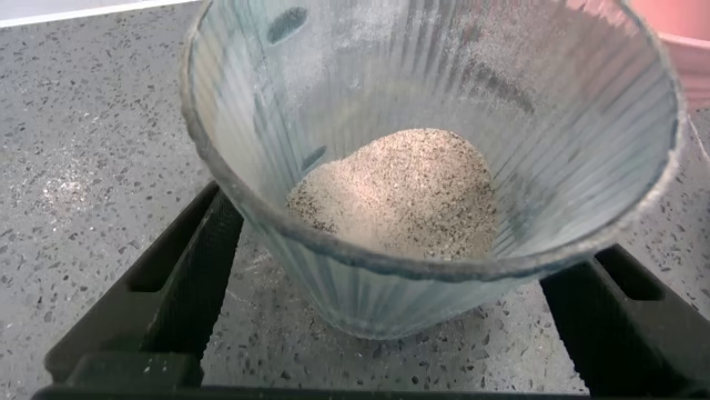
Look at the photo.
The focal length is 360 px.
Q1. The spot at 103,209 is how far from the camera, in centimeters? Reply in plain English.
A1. From the viewpoint of this photo, the spot at 103,209 is 16.7 cm away.

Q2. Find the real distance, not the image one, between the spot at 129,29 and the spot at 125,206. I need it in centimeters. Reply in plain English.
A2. The estimated distance from the spot at 125,206 to the spot at 129,29 is 13.4 cm.

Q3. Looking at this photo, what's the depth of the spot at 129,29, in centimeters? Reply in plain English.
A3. The camera sees the spot at 129,29 at a depth of 23.0 cm.

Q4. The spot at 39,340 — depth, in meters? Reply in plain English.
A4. Along the camera's viewing axis, the spot at 39,340 is 0.138 m out.

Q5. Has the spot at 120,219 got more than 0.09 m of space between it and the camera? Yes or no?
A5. Yes.

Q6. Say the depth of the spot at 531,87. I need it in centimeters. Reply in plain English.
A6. The range from the camera to the spot at 531,87 is 10.2 cm.

